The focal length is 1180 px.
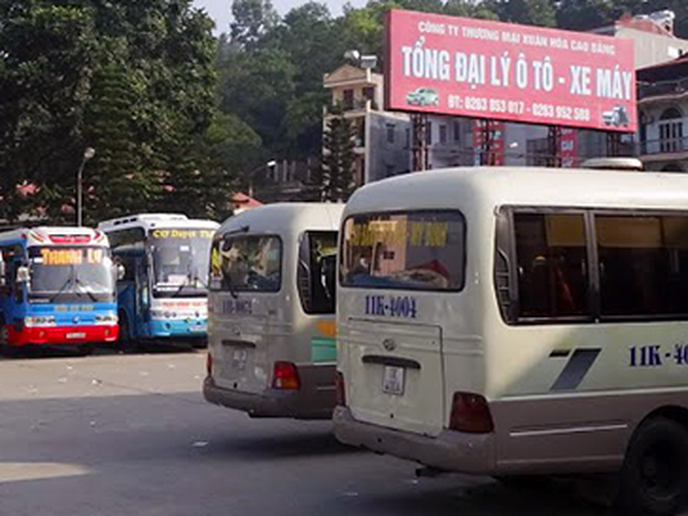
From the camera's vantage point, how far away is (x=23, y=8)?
45.1m

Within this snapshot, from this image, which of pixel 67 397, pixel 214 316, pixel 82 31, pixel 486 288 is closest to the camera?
pixel 486 288

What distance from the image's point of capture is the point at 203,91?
1913 inches

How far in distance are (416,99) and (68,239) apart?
9.06 metres

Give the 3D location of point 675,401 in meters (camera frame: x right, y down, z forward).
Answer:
(2.34, 1.02, 8.72)

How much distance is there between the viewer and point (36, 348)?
25.4m

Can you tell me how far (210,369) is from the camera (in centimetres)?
1192

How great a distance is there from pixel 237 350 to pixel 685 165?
169 ft

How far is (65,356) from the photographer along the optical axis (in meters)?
24.1

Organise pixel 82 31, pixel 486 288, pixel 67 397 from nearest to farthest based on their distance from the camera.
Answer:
pixel 486 288
pixel 67 397
pixel 82 31

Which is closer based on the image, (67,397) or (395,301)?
(395,301)

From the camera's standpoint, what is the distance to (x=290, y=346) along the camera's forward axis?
1076 cm

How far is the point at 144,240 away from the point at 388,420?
55.0ft

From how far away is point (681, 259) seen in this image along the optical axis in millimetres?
9037

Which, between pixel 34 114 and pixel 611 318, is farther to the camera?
pixel 34 114

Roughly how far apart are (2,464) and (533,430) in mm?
5134

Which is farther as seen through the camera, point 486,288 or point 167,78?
point 167,78

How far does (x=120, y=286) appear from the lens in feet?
85.2

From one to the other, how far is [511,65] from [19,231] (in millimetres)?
13069

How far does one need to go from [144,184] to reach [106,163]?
67.9 inches

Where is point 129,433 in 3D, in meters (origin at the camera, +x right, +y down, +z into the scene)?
(-2.31, 1.90, 12.62)

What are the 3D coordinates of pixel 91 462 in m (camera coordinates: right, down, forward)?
(-2.32, 1.88, 10.73)

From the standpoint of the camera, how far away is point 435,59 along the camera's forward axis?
28.2 m
